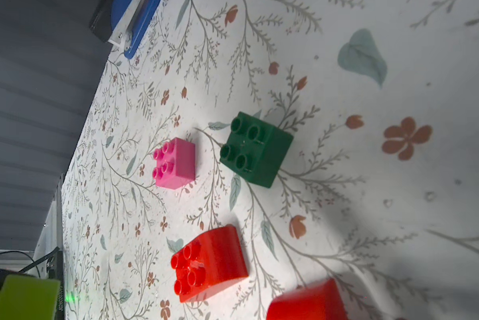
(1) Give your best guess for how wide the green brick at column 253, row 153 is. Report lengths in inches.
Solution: 1.4
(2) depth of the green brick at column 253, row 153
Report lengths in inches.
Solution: 6.0
